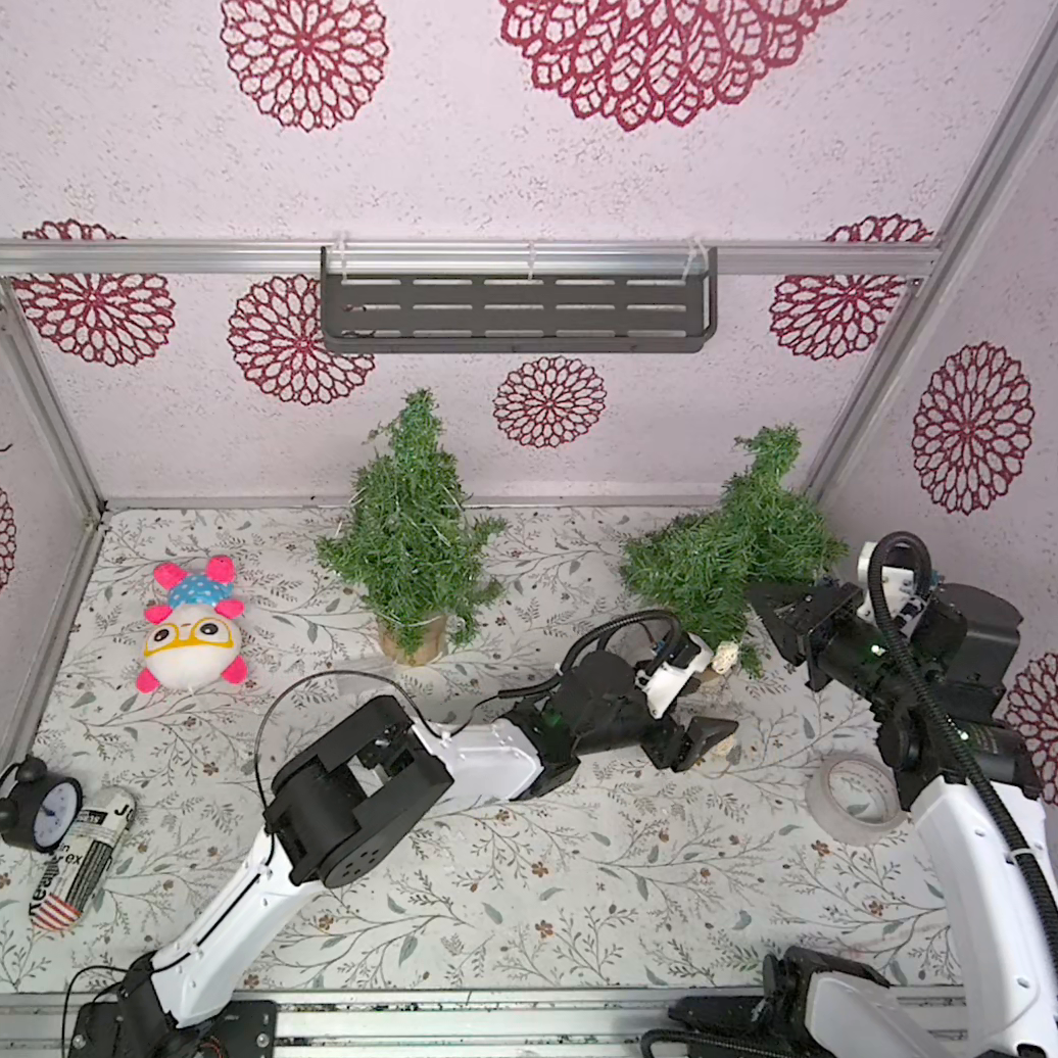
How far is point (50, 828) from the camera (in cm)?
87.1
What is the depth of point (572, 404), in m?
1.154
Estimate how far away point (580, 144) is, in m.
0.865
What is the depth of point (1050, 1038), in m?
0.401
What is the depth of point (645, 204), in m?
0.917
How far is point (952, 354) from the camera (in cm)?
96.9
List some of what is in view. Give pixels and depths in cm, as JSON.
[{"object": "black alarm clock", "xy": [17, 791], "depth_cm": 84.4}]
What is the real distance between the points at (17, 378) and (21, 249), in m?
0.183
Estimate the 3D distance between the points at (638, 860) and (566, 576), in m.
0.427
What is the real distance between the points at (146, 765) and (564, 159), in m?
0.882
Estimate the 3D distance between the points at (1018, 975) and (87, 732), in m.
0.938
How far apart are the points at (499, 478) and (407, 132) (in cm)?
54.7
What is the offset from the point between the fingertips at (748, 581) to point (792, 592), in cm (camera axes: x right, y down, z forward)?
2.8, 1.0, -3.3
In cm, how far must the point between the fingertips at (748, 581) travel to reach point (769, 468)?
12.1
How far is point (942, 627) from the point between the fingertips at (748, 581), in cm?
19.4
